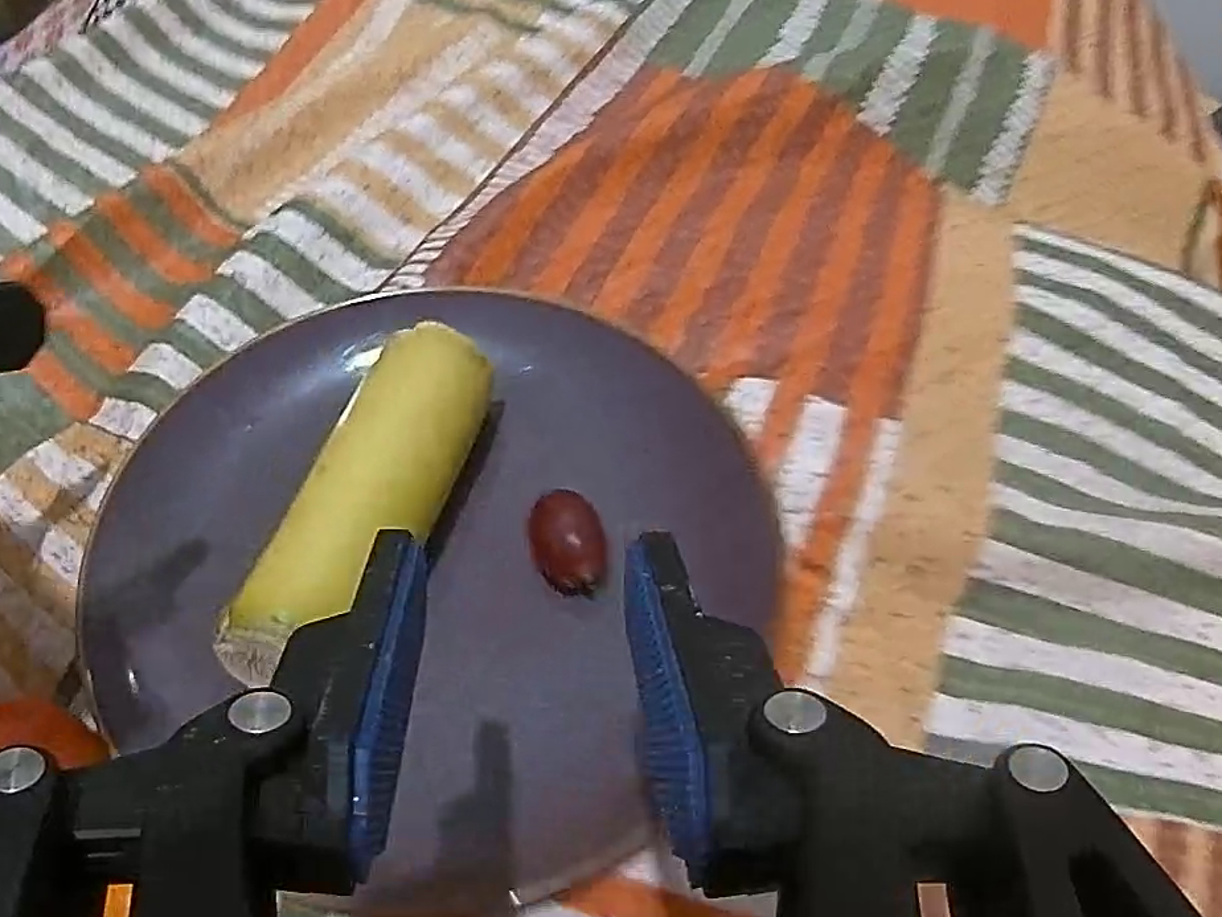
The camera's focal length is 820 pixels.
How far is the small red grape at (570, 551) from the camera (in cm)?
22.0
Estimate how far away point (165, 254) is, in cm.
32.4
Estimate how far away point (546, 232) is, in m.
0.307
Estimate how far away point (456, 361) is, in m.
0.235
